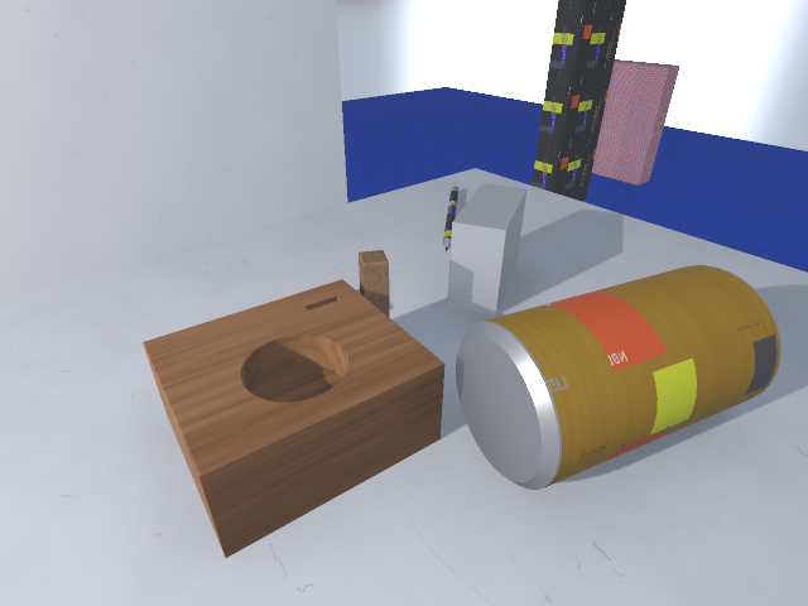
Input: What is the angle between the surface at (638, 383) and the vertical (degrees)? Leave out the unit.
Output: 36
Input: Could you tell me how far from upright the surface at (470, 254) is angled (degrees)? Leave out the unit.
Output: 0
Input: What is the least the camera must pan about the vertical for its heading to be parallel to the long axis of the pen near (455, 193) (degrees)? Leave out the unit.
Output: 7
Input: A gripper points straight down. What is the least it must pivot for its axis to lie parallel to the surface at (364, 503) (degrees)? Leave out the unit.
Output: 90
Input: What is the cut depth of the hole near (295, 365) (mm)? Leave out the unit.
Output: 17
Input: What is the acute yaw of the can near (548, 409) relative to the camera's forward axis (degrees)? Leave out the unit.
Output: 65
